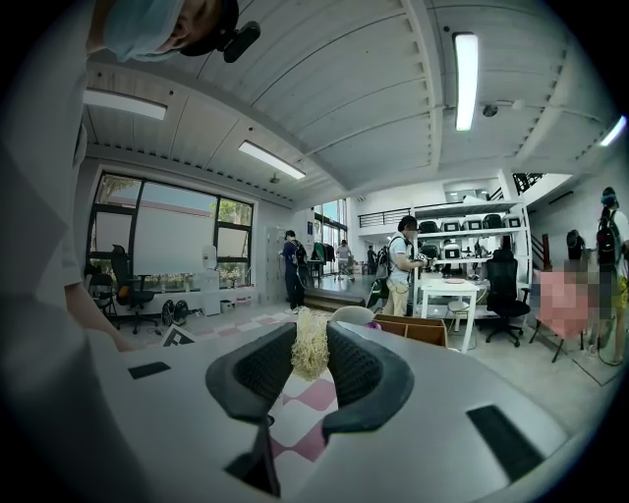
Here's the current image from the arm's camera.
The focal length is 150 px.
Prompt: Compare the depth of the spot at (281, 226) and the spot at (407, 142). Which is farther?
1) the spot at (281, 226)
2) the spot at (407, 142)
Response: 1

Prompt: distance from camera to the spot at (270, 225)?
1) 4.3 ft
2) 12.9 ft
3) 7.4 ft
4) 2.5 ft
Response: 2

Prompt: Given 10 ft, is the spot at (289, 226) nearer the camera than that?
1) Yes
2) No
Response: 2

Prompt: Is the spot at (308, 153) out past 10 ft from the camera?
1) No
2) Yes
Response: 1

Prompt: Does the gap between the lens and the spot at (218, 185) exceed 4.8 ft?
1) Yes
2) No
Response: 1

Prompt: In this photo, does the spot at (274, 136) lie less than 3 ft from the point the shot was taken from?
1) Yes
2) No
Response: 2

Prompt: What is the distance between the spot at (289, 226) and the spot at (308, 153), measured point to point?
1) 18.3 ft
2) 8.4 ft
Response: 2

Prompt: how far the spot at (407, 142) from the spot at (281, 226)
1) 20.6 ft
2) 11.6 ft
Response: 2

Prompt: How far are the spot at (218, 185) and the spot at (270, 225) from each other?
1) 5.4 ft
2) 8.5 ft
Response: 1

